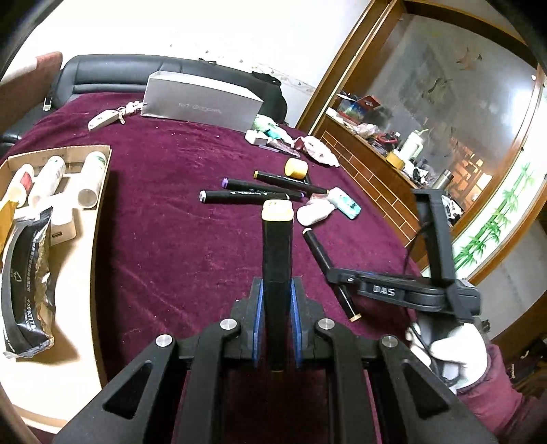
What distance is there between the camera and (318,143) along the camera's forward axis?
0.598 metres

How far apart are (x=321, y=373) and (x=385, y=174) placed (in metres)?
1.073

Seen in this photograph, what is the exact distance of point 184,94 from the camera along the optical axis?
360mm

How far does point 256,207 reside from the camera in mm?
306

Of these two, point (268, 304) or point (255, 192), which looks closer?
point (268, 304)

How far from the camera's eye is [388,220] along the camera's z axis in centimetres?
99.1

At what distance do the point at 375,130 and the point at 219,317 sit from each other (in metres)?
1.383

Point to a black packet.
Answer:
(27, 283)

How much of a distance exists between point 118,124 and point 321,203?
1.446 ft

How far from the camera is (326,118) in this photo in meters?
1.368

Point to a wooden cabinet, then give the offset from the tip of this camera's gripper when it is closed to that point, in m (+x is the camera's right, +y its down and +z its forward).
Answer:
[369, 171], offset (0.534, -0.372, 0.925)

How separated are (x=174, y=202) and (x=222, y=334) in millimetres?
212

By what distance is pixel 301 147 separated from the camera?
22.25 inches

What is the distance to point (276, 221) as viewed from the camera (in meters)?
0.087

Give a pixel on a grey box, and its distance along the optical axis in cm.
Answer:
(202, 99), 38.6 cm

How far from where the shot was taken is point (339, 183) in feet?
1.788

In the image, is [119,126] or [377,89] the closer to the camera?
[119,126]

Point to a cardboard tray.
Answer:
[80,285]

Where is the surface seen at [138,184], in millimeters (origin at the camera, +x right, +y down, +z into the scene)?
(-178, -62, 230)

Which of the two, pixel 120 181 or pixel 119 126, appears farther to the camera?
pixel 119 126

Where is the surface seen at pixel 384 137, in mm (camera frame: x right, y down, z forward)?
(665, -570, 1050)

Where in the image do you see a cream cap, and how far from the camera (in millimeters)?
(277, 211), 90 millimeters
